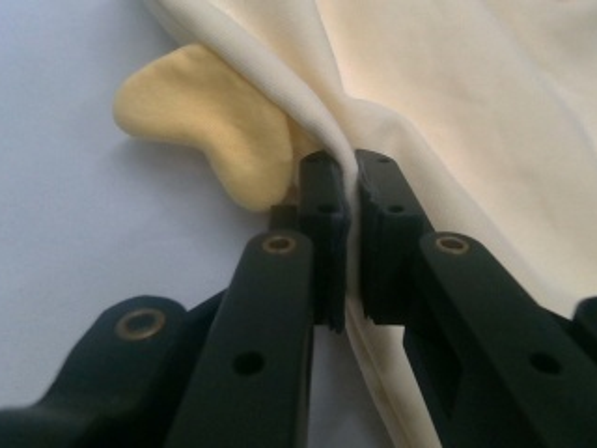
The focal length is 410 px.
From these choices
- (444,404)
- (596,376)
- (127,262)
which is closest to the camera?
(596,376)

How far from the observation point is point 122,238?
10.6 centimetres

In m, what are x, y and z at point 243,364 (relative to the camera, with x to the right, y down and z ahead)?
(-0.008, 0.019, 0.056)

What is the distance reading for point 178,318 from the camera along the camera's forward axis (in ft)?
0.22

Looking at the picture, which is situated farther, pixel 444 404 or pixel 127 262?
pixel 127 262

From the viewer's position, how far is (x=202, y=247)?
0.359ft

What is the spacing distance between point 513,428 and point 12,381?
0.326 feet

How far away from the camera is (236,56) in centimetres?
10.1

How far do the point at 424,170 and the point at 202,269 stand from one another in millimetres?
73

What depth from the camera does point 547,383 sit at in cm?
4.8

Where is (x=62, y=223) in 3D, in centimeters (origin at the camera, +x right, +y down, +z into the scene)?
(-6.0, 0.0, 10.4)

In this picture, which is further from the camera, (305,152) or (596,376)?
(305,152)

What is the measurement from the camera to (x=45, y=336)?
0.311 ft

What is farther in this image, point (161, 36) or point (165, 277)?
point (161, 36)

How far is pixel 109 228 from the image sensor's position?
4.16 inches

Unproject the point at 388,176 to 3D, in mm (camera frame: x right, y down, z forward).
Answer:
(23, -12, 101)

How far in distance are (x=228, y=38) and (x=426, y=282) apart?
75mm

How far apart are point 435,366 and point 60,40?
133mm

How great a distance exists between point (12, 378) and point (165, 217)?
1.92 inches

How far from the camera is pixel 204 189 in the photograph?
112 mm

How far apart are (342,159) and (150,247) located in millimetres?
55

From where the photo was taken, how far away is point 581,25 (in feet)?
0.53

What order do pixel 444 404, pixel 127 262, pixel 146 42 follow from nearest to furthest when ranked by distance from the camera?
1. pixel 444 404
2. pixel 127 262
3. pixel 146 42
